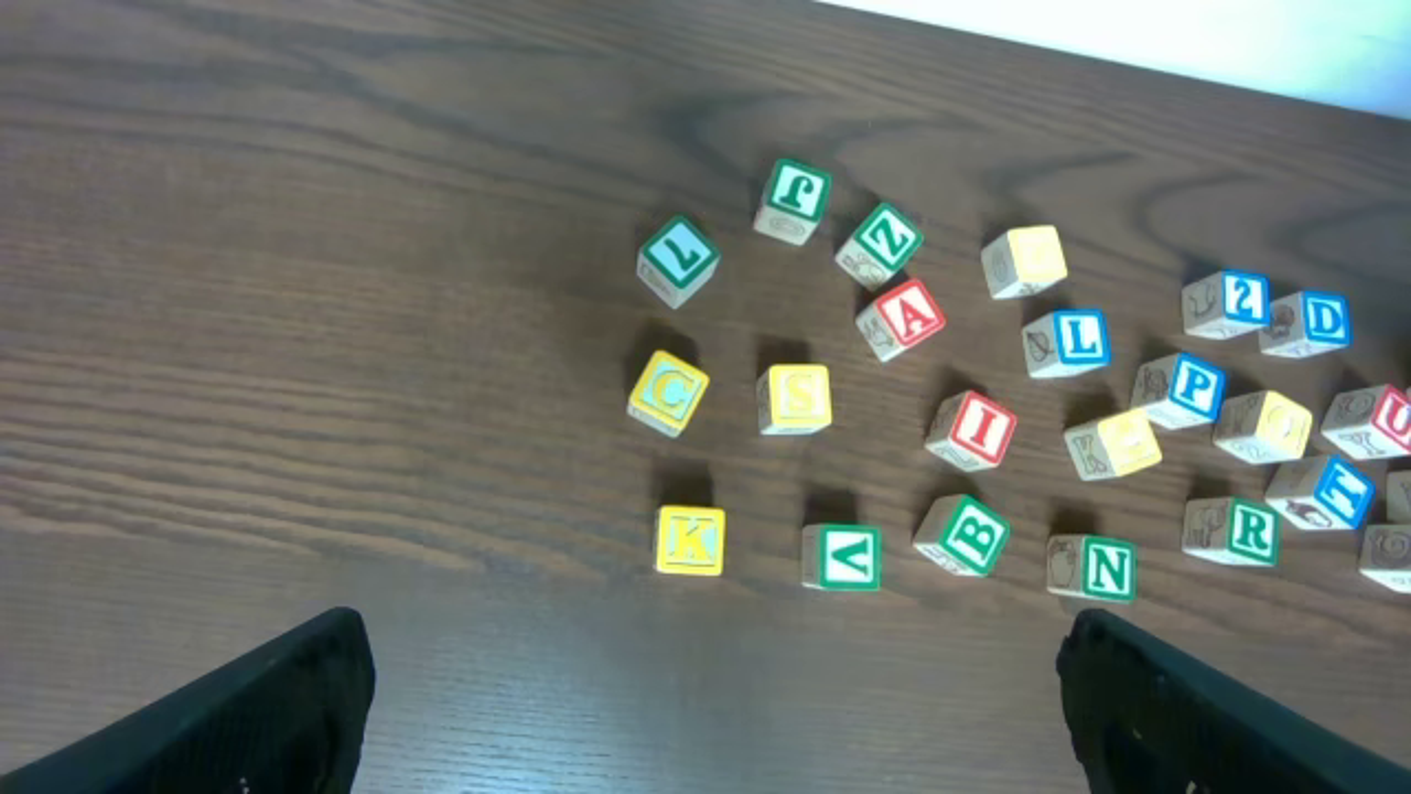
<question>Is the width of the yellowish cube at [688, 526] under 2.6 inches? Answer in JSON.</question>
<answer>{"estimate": true}</answer>
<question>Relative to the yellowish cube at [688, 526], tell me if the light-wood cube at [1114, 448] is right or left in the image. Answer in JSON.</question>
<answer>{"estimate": "right"}</answer>
